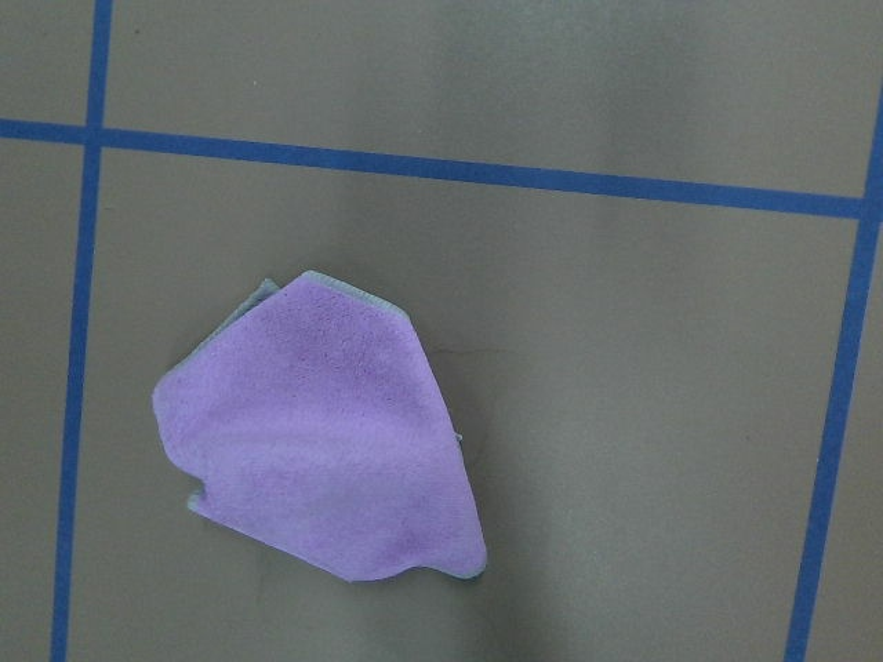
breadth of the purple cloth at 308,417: 143 millimeters
